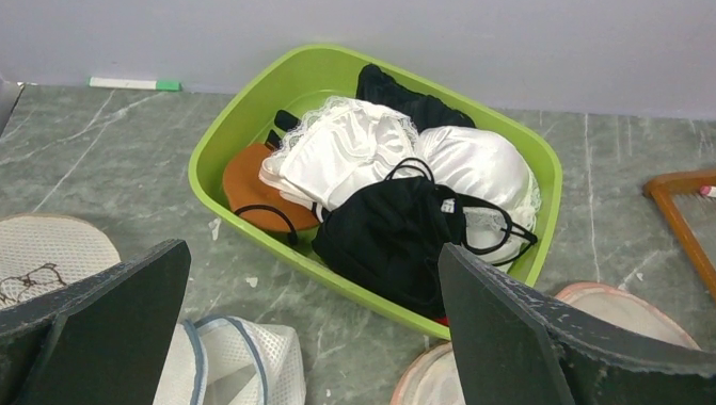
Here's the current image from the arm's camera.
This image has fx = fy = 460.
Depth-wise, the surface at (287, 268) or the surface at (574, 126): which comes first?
the surface at (287, 268)
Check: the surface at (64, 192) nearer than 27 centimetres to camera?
no
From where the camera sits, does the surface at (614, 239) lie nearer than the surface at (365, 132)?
no
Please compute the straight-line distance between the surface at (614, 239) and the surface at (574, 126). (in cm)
about 17.9 centimetres
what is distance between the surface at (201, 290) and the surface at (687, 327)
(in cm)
about 52.4 centimetres
